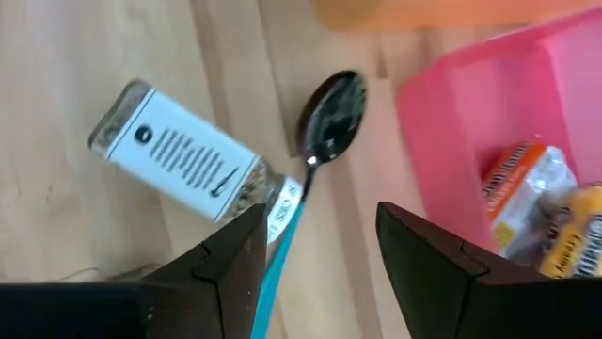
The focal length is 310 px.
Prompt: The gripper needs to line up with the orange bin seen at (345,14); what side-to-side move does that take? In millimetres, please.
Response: right 22 mm

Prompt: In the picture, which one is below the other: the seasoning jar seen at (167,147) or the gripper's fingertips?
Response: the gripper's fingertips

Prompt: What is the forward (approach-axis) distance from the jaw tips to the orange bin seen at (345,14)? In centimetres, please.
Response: approx. 14.6 cm

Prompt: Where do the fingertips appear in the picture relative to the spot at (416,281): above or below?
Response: above

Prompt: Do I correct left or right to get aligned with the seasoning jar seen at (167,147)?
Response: left

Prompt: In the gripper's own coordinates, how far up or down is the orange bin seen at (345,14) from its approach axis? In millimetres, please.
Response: up 81 mm

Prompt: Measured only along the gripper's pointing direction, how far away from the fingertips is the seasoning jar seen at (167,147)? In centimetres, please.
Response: approx. 5.5 cm

